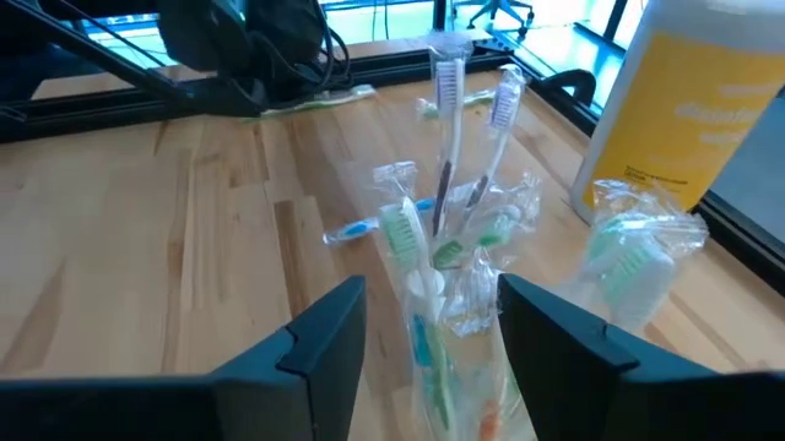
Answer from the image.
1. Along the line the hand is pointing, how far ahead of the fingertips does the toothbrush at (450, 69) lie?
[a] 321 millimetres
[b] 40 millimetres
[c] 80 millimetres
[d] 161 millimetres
[d] 161 millimetres
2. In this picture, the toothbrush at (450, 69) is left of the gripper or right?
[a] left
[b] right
[b] right
